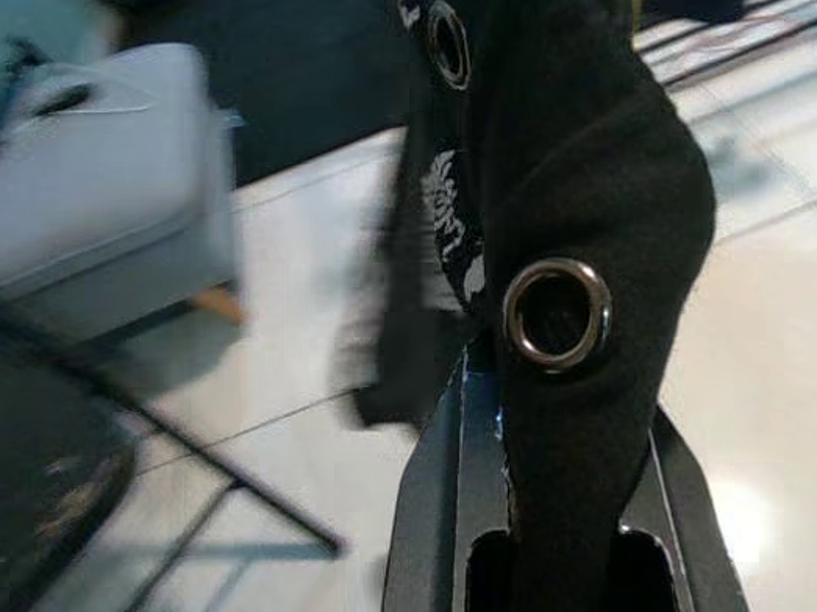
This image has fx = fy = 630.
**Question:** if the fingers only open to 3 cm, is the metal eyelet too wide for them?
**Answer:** no

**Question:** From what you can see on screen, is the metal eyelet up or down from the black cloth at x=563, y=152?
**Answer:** down

